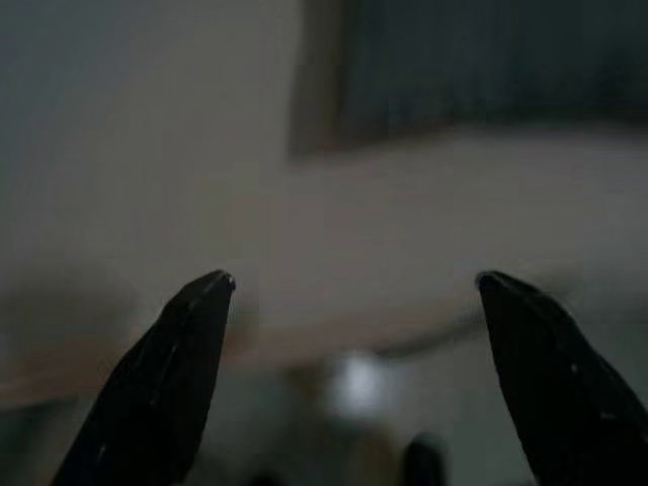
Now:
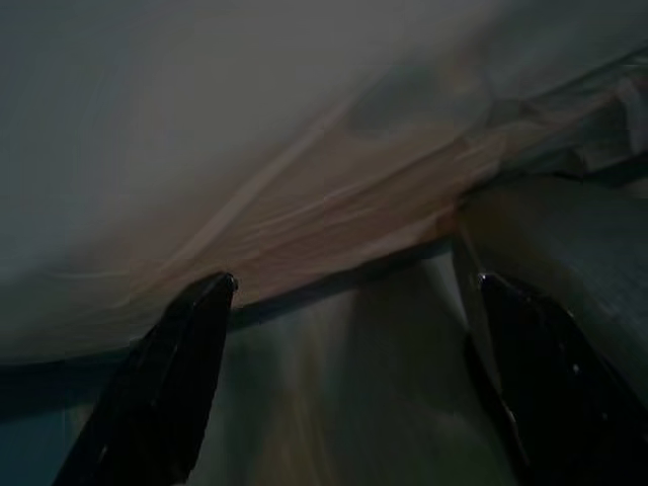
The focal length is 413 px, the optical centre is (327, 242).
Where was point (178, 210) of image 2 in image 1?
out of view
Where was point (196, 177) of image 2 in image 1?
out of view
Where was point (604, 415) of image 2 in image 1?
on the gripper
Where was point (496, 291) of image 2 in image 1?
on the gripper
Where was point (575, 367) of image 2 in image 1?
on the gripper
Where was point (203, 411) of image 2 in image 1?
on the gripper
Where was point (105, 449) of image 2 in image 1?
on the gripper
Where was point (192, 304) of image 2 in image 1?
on the gripper
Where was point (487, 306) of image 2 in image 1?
on the gripper
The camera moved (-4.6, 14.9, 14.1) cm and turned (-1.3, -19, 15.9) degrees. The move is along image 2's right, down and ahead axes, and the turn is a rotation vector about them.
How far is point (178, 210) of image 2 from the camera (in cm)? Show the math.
In image 1: out of view, so can't triangulate
Estimated depth ≈ 19.7 cm
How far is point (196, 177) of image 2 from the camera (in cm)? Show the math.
In image 1: out of view, so can't triangulate
Estimated depth ≈ 18.3 cm
